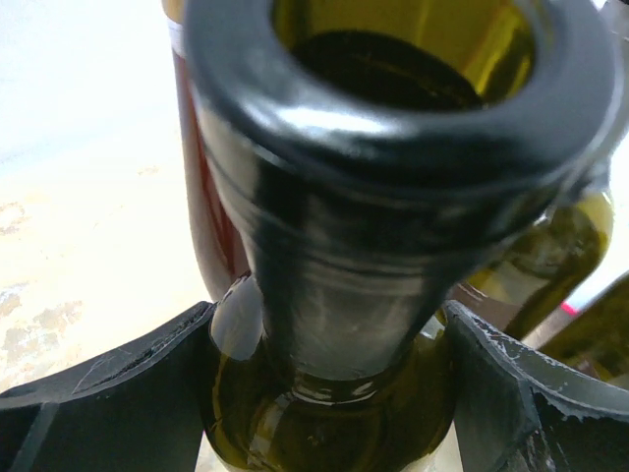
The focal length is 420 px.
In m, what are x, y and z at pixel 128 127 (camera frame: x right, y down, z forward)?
(-0.205, -0.120, 0.489)

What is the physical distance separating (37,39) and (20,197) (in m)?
0.15

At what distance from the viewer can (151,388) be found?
0.09m

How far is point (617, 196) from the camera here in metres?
0.29

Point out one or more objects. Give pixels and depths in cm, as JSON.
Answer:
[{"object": "olive-green wine bottle", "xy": [345, 296], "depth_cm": 6.3}]

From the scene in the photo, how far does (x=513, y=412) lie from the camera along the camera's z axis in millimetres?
76

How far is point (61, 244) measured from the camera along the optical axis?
40.0 cm

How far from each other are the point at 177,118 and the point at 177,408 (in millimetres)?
445

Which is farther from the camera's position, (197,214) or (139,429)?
(197,214)

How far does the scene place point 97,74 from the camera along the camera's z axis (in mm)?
439

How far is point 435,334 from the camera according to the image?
115 mm

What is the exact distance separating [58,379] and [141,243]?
1.086ft

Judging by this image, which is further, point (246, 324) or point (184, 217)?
point (184, 217)

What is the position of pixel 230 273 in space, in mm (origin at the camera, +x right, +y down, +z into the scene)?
(-40, 18, 209)

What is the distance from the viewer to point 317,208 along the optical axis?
49 millimetres

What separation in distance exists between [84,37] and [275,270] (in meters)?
0.44

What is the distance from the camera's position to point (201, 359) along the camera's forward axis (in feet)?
0.40

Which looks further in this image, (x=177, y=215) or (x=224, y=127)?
(x=177, y=215)
